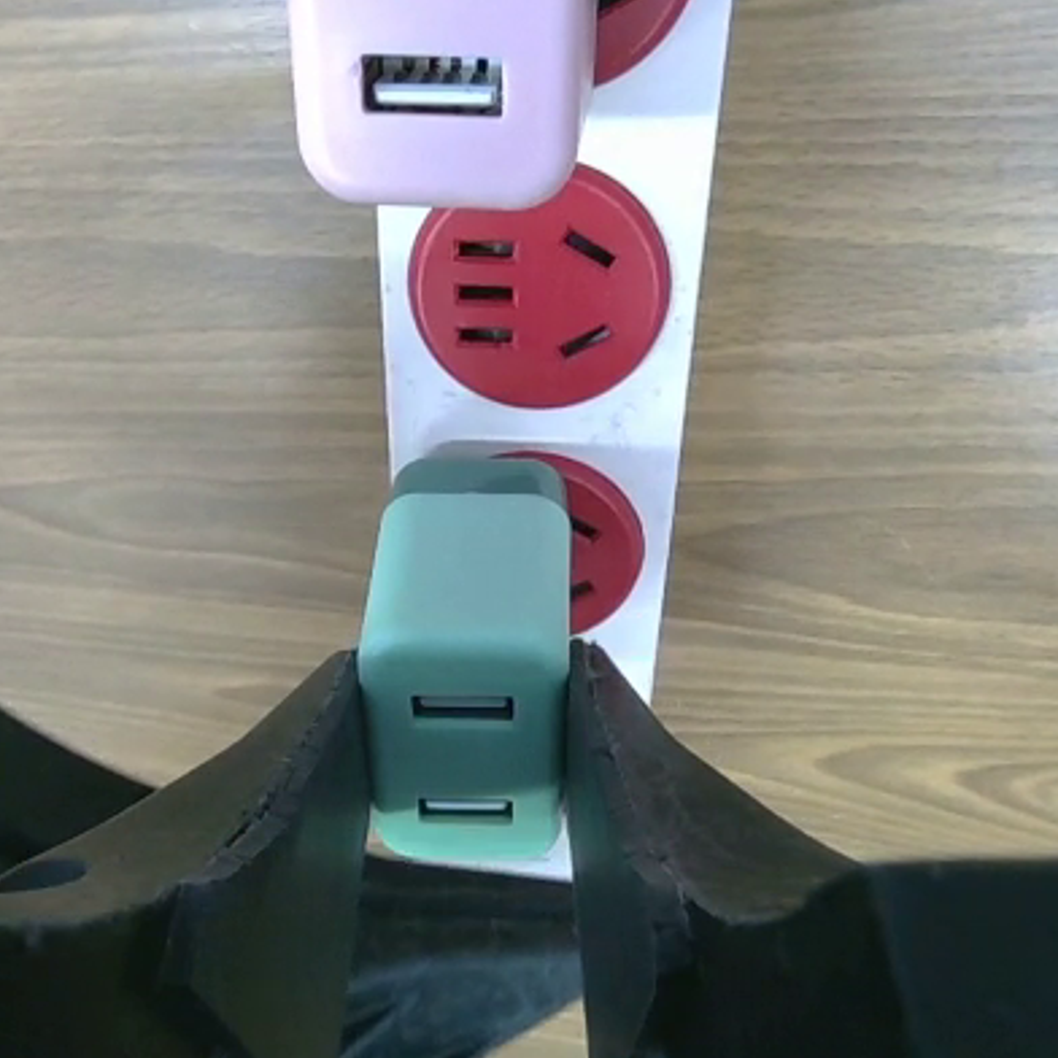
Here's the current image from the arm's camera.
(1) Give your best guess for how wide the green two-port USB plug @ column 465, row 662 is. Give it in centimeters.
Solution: 2.5 cm wide.
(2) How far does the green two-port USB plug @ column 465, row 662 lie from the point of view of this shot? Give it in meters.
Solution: Looks like 0.126 m.
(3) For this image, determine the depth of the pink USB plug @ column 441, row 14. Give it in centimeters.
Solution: Roughly 8.5 cm.
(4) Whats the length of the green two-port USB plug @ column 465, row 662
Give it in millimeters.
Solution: 55 mm.
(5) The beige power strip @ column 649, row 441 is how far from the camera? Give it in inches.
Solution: Roughly 6.2 in from the viewpoint.
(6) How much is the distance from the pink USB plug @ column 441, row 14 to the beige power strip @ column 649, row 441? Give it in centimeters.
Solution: Roughly 8.1 cm.
